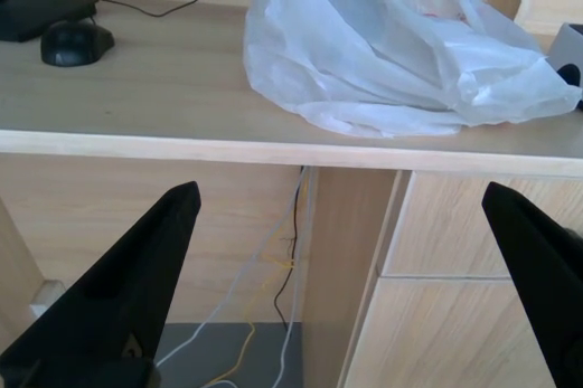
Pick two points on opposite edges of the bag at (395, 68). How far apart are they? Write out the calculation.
True size ~ 24.3 cm
Edges: (245, 68), (552, 68)
Size in the image = 552 - 245 = 307 px
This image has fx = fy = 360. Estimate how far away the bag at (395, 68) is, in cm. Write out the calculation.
Distance = focal length * true size / size in the image = 360 * 24.3 / 307 = 28.5 cm
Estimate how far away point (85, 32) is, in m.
0.366
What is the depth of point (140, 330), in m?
0.082
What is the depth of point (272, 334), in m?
1.100
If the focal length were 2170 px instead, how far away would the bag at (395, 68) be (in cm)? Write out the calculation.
Distance = focal length * true size / size in the image = 2170 * 24.3 / 307 = 171.8 cm
